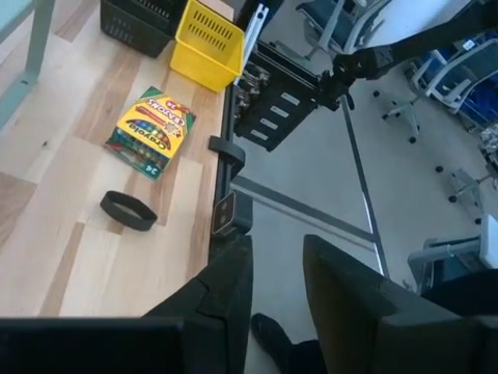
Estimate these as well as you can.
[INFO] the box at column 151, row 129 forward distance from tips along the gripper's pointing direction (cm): 30.7
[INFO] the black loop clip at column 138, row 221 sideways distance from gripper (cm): left: 12.6
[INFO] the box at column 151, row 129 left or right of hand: left
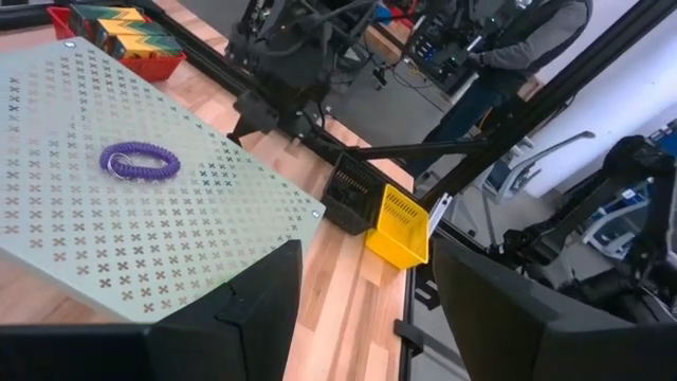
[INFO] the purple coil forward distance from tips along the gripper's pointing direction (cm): 16.9
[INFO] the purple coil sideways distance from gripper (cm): left: 18.6
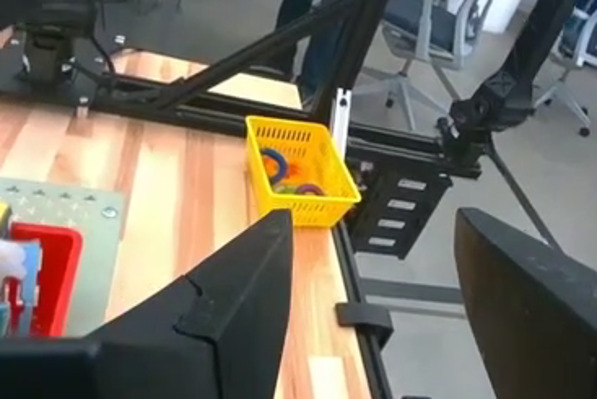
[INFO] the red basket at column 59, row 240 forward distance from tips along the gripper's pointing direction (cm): 13.3
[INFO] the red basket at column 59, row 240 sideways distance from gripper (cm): left: 14.8
